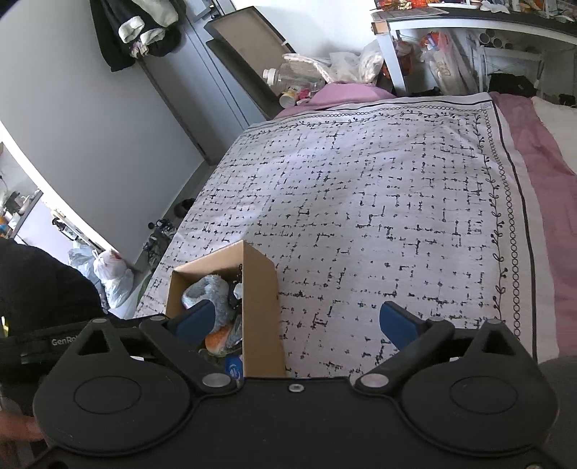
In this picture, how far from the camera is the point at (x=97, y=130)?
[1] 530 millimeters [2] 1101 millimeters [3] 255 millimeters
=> 2
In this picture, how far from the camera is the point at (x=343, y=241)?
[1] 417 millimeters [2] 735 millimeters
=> 1
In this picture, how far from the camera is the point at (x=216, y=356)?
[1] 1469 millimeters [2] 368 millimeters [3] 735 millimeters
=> 2
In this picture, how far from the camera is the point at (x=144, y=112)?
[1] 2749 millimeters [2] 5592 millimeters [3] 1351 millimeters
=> 3
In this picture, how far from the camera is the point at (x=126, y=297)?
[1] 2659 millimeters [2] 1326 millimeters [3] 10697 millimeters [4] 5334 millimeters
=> 2
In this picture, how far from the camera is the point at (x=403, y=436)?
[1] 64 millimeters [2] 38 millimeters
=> 2
